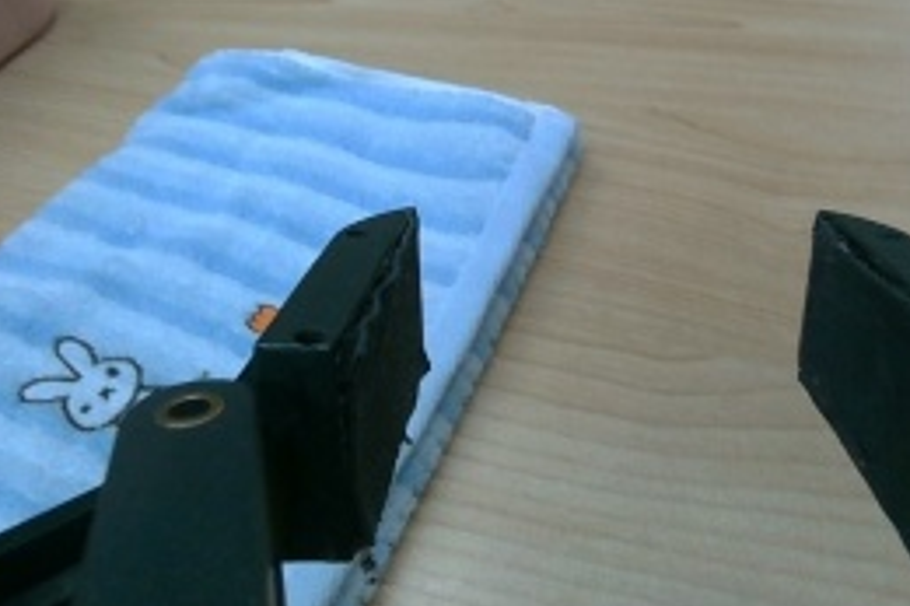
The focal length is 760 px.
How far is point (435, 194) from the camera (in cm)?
22.5
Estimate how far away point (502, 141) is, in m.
0.227
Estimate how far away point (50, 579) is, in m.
0.062
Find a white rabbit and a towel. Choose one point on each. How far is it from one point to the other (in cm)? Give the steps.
White rabbit: at (99, 390), depth: about 18.6 cm
Towel: at (113, 306), depth: about 20.2 cm
Difference in the image plane: about 2.0 cm
Depth difference = 20.2 - 18.6 = 1.6 cm
Total distance = sqrt(difference in the image plane^2 + depth difference^2) = sqrt(2.0^2 + 1.6^2) = 2.6 cm
